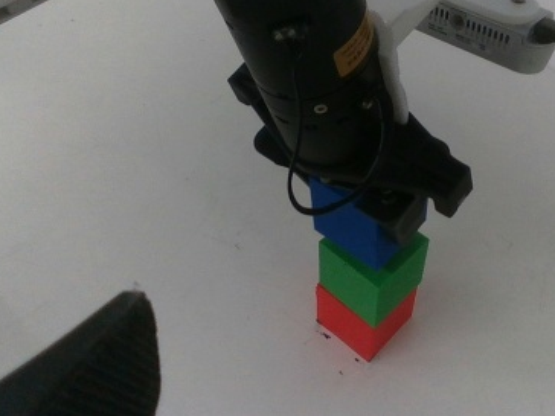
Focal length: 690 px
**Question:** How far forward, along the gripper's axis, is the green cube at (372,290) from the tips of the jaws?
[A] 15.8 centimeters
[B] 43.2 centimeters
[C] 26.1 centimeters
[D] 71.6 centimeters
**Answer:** C

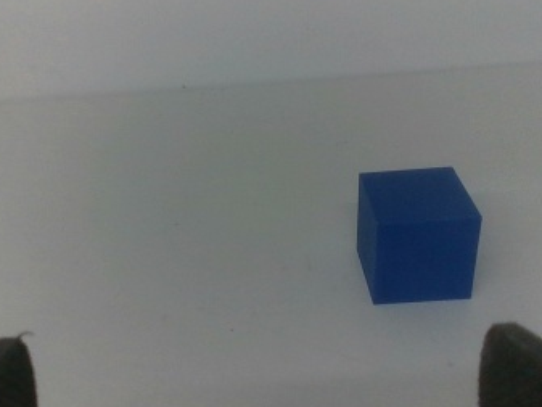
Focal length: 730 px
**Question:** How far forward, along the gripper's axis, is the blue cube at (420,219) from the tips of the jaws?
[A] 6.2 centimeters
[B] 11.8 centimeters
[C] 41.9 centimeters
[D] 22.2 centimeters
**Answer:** D

